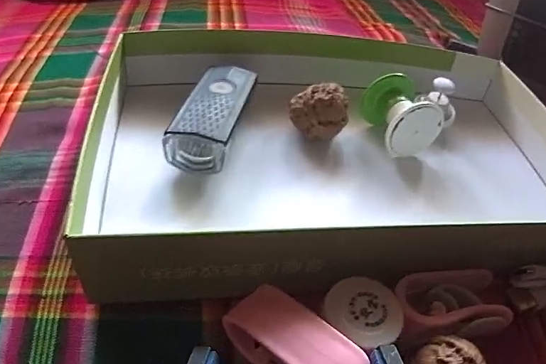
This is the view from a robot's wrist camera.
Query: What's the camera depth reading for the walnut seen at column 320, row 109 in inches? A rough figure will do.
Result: about 8 inches
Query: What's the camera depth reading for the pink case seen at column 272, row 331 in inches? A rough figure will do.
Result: about 5 inches
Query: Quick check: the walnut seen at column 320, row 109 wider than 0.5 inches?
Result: yes
